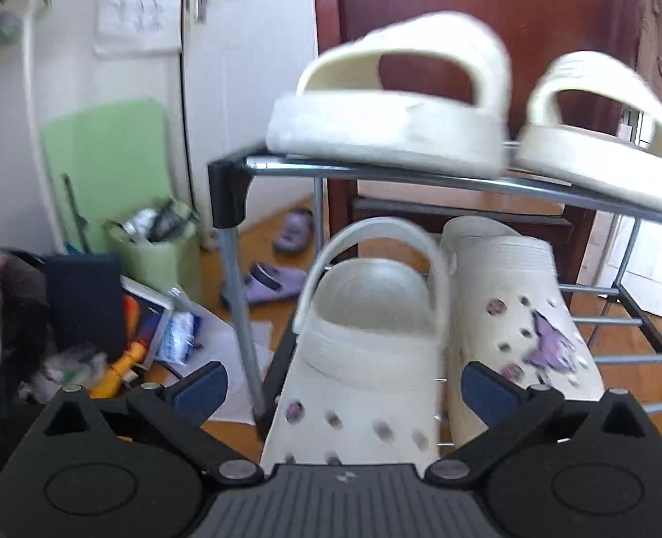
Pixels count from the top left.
<question>is the green bin @ 158,248 nearer to camera compared to the surface at 103,471</question>
<answer>no</answer>
<question>is the surface at 80,419 nearer to camera compared to the surface at 274,344</question>
<answer>yes</answer>
<question>is the surface at 100,98 nearer to camera compared to the surface at 211,274</question>
<answer>yes</answer>
<question>Based on this photo, what's the distance between the surface at 274,344 and the green bin @ 158,248? Answer in a sentence.</question>
<answer>Going straight from the surface at 274,344 to the green bin @ 158,248 covers 13.5 inches.</answer>
